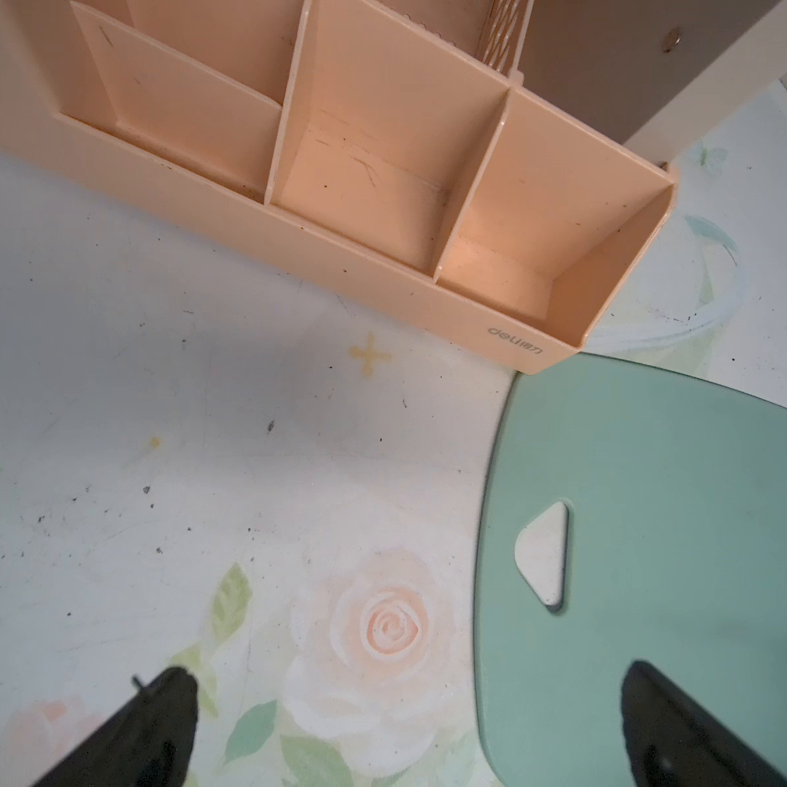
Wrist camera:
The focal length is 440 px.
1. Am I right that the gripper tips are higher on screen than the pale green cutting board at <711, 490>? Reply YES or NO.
NO
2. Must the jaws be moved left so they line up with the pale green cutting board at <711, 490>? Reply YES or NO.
NO
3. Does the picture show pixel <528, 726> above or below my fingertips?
below
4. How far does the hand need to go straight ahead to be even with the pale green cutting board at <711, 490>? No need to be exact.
18 centimetres
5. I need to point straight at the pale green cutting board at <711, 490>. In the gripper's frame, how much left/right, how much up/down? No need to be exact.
right 20 centimetres, down 9 centimetres
